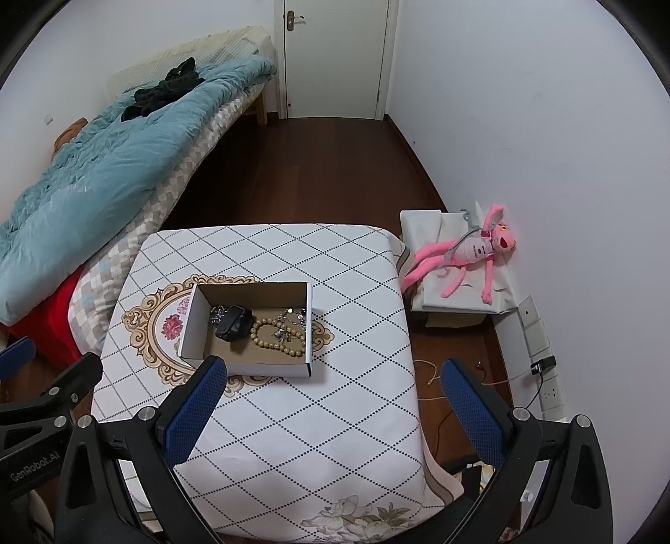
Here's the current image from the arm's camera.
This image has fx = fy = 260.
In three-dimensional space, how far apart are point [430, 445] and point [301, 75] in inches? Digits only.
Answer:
94.3
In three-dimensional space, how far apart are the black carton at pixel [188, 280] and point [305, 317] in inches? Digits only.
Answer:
No black carton visible
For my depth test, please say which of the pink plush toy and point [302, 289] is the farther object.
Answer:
pink plush toy
